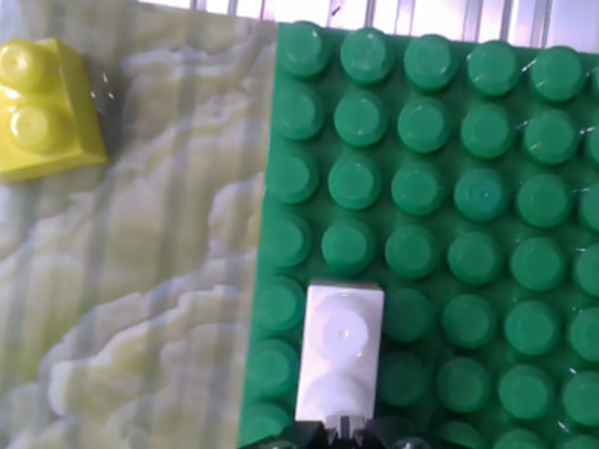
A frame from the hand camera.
the surface at (497,257) minus the white brick at (343,350) depth:
0.062 m
the surface at (75,95) minus the surface at (323,394) depth:
0.111 m
the surface at (101,119) minus the surface at (343,394) depth:
0.141 m
the surface at (391,316) depth value:
0.342 m
measured distance the white brick at (343,350) to the surface at (343,394):
0.018 m
